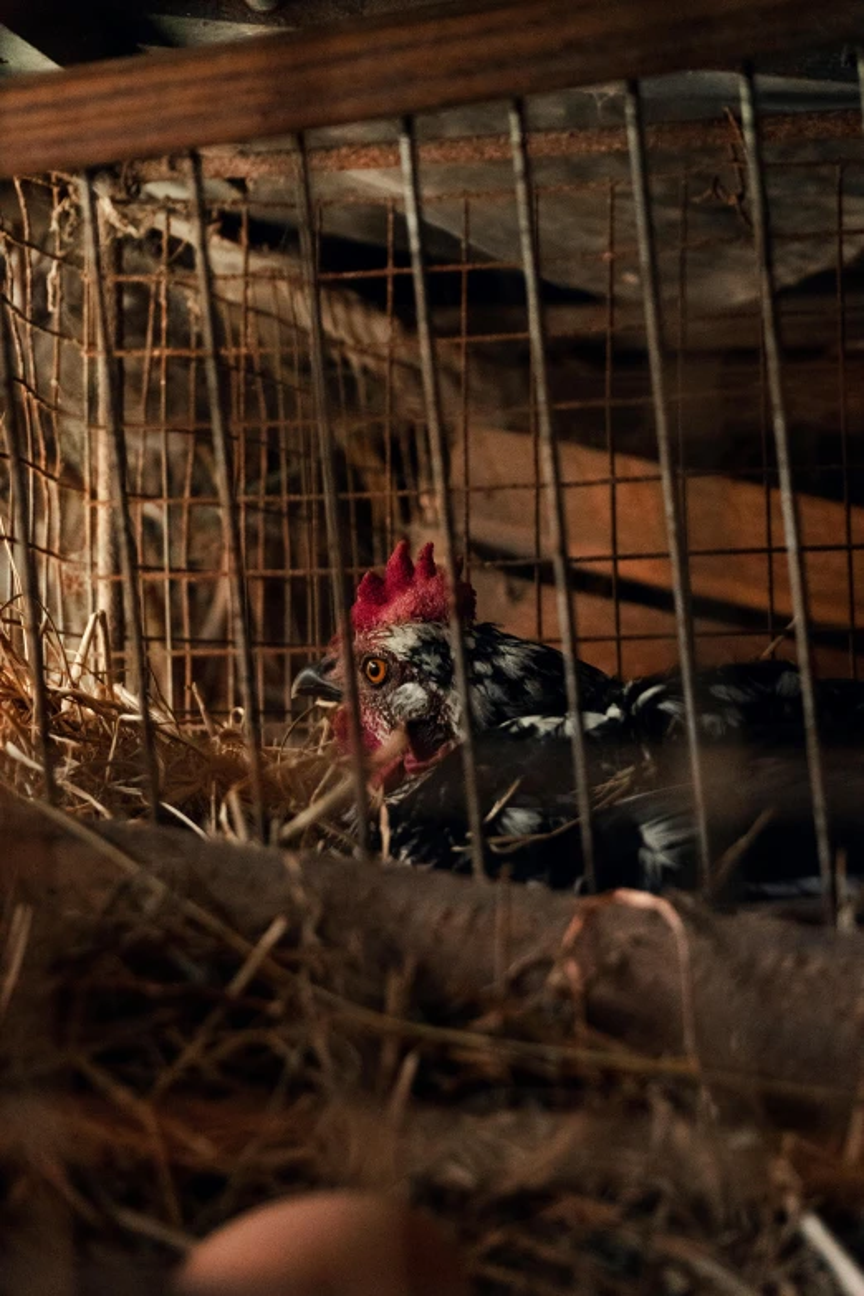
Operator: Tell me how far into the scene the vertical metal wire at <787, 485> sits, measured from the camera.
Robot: Maybe 80.7 centimeters.
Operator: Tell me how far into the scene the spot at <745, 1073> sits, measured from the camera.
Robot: Maybe 76.8 centimeters.
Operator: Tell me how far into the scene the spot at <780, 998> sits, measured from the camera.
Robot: Maybe 78.2 centimeters.
